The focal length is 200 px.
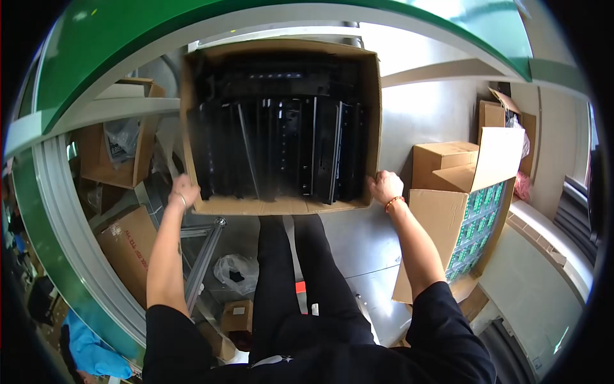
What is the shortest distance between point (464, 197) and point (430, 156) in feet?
1.078

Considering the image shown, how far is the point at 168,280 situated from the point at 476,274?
1471mm

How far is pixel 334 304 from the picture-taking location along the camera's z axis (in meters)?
0.502

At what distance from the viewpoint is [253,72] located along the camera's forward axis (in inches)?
15.22

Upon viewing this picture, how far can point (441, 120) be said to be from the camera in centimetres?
91.7

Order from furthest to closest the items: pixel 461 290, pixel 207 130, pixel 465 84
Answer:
pixel 461 290, pixel 465 84, pixel 207 130

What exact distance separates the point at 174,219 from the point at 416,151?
1113 mm

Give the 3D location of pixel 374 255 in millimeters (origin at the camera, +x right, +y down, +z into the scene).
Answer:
(496, 434, 1273)

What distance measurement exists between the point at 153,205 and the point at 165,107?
58.6 cm

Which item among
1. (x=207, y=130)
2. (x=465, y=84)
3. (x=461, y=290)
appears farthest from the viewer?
(x=461, y=290)

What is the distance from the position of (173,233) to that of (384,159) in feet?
3.165

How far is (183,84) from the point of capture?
34.2 centimetres

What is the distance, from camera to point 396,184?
43.9 centimetres

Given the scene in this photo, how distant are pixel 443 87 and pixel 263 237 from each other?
1.245 meters

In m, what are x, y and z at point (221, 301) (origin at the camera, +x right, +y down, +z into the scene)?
(-0.657, 0.846, 1.286)

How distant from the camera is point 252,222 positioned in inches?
40.12

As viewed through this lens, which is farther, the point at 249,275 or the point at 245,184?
the point at 249,275

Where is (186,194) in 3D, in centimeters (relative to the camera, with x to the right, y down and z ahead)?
(-25.6, 0.1, 37.5)

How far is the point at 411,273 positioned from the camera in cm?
33.5

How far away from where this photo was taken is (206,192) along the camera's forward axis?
495mm

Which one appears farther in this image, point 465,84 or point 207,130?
point 465,84

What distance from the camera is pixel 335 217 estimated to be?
1110 mm

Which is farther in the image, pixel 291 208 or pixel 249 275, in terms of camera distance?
pixel 249 275
